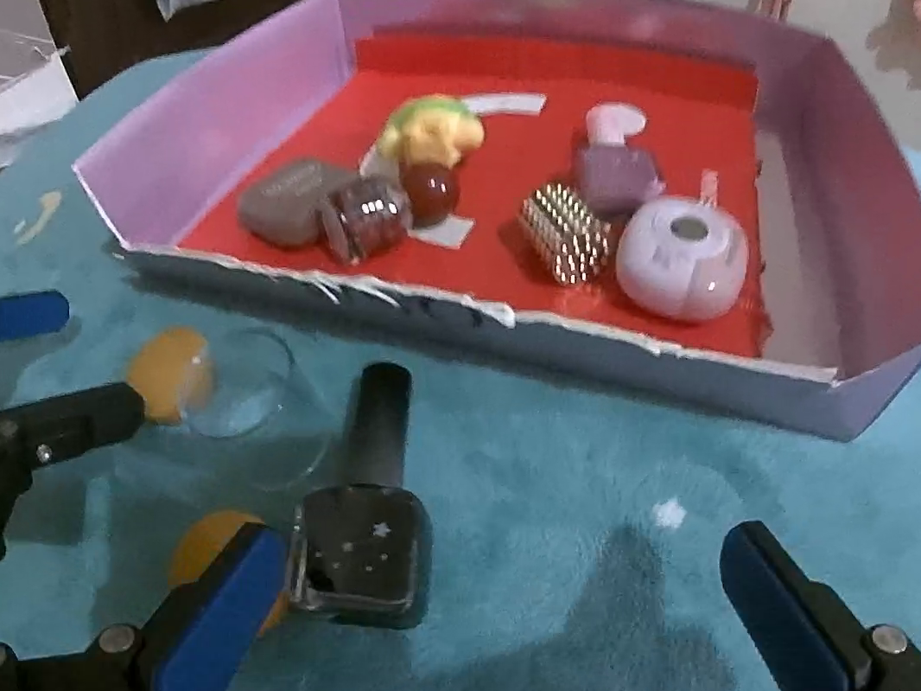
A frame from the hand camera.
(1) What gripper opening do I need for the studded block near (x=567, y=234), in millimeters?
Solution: 25 mm
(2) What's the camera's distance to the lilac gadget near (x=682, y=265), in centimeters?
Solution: 16.2 cm
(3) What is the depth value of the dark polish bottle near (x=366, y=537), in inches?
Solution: 4.9 in
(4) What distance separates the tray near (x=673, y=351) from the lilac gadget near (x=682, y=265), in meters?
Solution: 0.047 m
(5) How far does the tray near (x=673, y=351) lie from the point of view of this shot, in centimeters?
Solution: 12.9 cm
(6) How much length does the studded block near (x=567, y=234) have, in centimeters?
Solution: 3.9 cm
